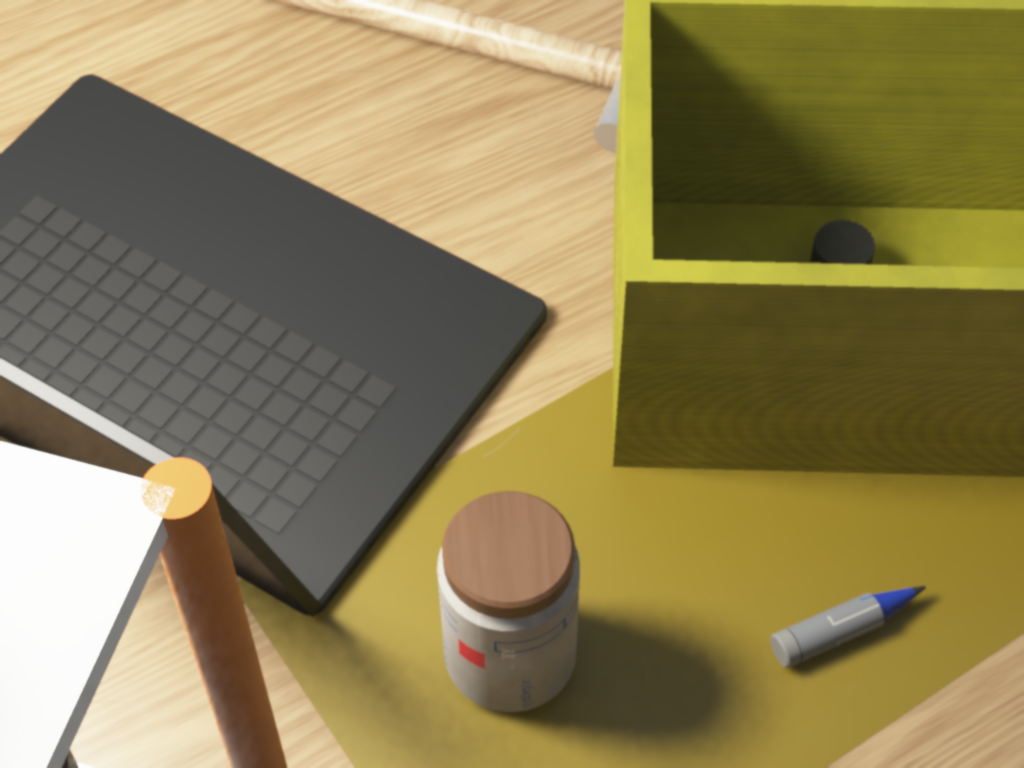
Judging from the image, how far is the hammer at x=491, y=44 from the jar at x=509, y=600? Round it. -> I'd say 46 cm.
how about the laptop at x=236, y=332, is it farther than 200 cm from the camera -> no
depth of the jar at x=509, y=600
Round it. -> Looks like 87 cm.
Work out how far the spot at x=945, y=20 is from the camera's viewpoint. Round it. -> It's roughly 101 cm from the lens.
